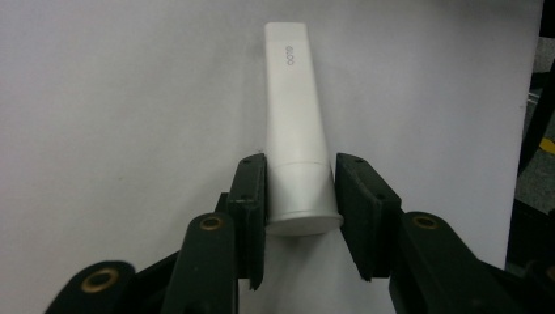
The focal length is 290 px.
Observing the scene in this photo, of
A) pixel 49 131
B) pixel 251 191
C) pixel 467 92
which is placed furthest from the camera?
pixel 467 92

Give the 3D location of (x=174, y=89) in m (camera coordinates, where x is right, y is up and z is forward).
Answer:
(-0.049, 0.032, 0.135)

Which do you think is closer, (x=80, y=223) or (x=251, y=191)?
(x=251, y=191)

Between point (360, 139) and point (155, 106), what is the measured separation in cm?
9.6

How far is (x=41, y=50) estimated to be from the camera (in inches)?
5.42

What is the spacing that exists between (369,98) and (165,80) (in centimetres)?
10.0

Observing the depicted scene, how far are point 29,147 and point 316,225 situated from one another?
12.4cm

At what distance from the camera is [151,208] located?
0.113 meters

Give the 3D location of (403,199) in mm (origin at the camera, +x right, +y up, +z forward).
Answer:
(55, -18, 122)

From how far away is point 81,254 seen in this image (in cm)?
10.5

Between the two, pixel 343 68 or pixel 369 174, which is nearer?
pixel 369 174

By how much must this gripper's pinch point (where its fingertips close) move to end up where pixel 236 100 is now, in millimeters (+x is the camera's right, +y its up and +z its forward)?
(-29, 35, 21)

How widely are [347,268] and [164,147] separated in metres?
0.091

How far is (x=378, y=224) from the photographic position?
6.8cm

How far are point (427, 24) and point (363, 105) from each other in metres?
0.072

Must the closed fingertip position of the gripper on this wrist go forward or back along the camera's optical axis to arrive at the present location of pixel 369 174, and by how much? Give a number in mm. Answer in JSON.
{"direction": "back", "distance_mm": 31}

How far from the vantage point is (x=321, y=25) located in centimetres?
15.6

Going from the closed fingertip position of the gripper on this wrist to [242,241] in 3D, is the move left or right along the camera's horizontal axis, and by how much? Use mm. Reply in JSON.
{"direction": "left", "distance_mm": 18}

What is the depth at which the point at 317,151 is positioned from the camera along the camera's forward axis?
0.289 feet

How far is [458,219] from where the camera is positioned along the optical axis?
0.121 meters

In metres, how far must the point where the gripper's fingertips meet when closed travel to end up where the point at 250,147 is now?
0.028

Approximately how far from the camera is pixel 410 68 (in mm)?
150

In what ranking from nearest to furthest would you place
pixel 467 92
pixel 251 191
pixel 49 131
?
pixel 251 191 < pixel 49 131 < pixel 467 92

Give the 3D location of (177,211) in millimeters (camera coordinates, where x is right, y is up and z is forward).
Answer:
(-40, -22, 114)

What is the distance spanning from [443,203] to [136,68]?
0.155 metres

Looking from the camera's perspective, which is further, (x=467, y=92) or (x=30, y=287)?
(x=467, y=92)

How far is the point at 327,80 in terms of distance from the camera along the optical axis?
0.143 m
